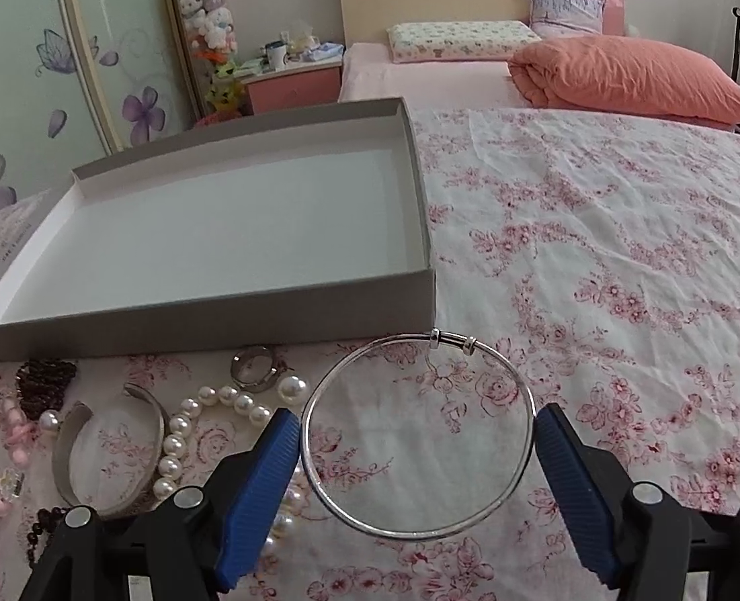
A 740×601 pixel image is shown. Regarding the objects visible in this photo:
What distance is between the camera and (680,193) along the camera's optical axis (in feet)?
0.760

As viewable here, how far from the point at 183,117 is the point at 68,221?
77.47 inches

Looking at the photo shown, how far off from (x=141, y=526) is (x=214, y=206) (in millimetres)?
243

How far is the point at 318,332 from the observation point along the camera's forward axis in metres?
0.172

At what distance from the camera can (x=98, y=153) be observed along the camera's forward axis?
1.276 metres

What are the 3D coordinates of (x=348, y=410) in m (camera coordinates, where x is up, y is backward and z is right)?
(-0.042, -0.155, -0.009)

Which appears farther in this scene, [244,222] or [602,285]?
[244,222]

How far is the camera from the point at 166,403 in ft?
0.547

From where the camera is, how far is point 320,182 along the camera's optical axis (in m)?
0.274

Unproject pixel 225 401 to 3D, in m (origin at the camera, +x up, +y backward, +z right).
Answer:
(-0.041, -0.159, -0.060)

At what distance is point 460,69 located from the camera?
4.517 feet

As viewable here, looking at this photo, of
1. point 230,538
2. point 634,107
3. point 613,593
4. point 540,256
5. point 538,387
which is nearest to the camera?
point 230,538

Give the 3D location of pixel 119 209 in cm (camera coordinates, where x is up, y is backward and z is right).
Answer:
(7.7, -30.2, -21.6)

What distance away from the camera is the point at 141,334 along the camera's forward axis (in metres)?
0.172

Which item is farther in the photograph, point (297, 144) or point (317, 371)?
point (297, 144)

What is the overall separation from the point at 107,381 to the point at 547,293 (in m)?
0.223

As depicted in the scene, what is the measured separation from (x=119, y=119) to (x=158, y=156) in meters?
1.481

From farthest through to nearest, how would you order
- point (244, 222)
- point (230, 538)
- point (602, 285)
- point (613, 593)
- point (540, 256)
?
point (244, 222)
point (540, 256)
point (602, 285)
point (613, 593)
point (230, 538)

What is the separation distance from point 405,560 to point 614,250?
0.187 m

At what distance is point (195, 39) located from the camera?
64.59 inches

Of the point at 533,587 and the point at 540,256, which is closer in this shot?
the point at 533,587

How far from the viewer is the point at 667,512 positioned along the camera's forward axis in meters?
0.054

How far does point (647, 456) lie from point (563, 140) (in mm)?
266
